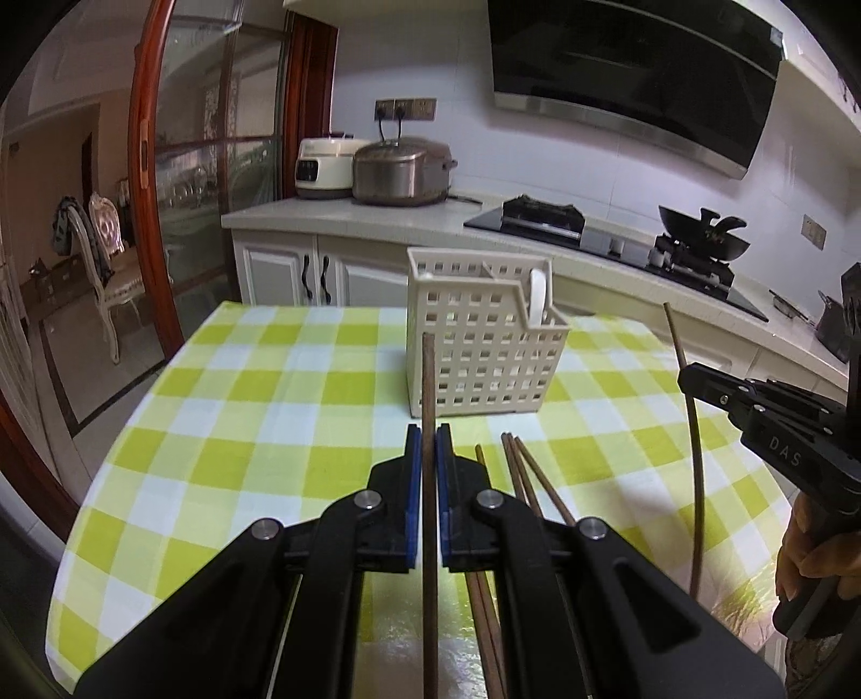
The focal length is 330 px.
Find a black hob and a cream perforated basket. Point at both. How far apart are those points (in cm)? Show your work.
Black hob: pixel (632, 253), depth ≈ 66.7 cm
Cream perforated basket: pixel (494, 362), depth ≈ 29.7 cm
Offset in the image plane ≈ 49.8 cm
Depth offset = 66.7 - 29.7 = 37.0 cm
Total distance = sqrt(offset in the image plane^2 + depth offset^2) = sqrt(49.8^2 + 37.0^2) = 62.0 cm
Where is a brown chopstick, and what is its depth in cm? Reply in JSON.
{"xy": [557, 501], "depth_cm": 24.6}
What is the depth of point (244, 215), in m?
0.828
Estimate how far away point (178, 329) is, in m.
0.908
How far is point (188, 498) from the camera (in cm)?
21.0
